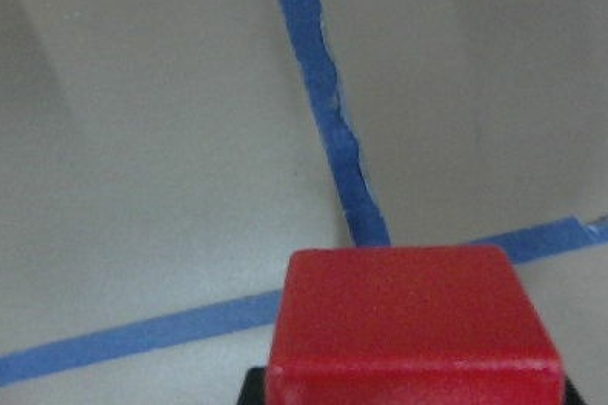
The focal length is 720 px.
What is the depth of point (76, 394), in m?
0.215
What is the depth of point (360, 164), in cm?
18.8
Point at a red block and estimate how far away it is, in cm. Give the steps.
Pixel: (416, 384)
Endpoints: (267, 381), (564, 381)
Size in pixels = 564 - 267 = 297 px
Physical size ≈ 5.0 cm
Depth = focal length · physical size / size in pixels = 720 · 5.0 / 297 = 12.1 cm
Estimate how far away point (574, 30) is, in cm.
17.4
